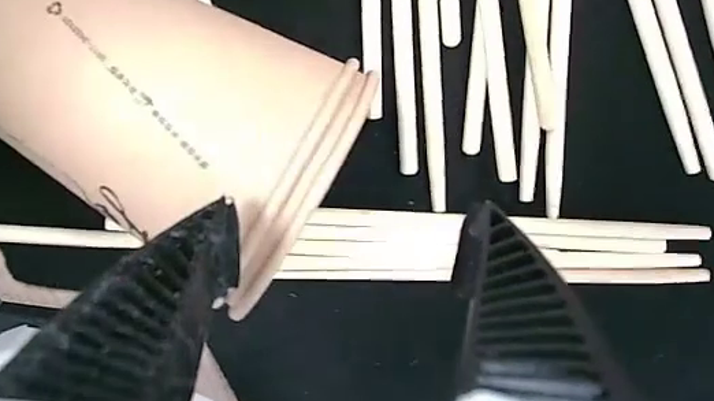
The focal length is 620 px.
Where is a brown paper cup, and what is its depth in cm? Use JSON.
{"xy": [153, 101], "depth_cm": 14.9}
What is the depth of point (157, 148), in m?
0.149
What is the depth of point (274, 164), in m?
0.144
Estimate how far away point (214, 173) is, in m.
0.145
